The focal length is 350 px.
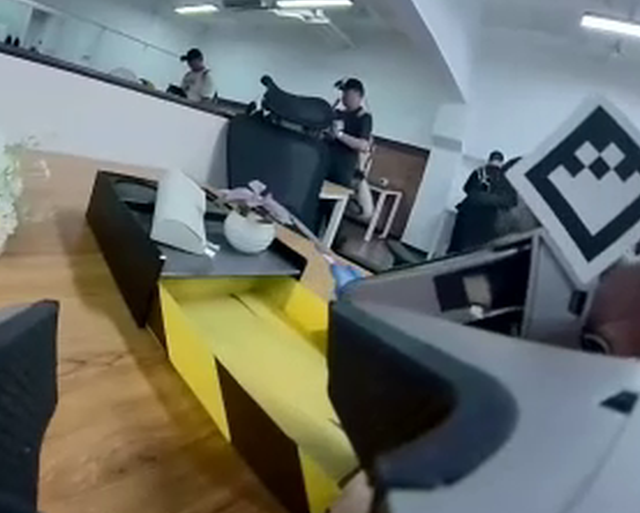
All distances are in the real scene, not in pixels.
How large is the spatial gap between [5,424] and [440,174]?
4.936 meters

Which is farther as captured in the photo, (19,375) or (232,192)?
(232,192)

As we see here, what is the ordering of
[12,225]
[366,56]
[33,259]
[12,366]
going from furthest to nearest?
[366,56] > [33,259] > [12,225] > [12,366]

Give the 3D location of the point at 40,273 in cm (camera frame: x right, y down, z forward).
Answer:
(-27.2, 3.7, 28.7)

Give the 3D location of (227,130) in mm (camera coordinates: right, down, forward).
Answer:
(-287, -403, 1064)

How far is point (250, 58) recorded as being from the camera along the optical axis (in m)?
5.016

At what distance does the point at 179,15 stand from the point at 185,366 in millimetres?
5918

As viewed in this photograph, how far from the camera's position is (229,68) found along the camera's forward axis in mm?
5075

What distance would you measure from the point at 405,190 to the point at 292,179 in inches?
151.28

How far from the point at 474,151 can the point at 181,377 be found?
4758 mm

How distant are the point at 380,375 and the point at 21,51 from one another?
2.747 feet

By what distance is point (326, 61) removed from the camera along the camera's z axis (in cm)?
485.8

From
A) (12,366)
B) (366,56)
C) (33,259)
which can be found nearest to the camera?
(12,366)

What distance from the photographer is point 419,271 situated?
0.699 ft

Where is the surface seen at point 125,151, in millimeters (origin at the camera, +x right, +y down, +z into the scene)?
(-505, -261, 798)

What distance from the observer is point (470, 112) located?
429.1 cm

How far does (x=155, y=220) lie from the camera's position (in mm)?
338

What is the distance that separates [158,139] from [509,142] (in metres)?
4.428

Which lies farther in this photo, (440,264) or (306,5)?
(306,5)

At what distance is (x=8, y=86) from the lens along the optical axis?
46.4 centimetres

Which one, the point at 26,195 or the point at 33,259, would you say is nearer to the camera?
the point at 33,259

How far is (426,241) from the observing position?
4799 millimetres

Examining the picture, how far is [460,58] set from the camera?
3524 mm
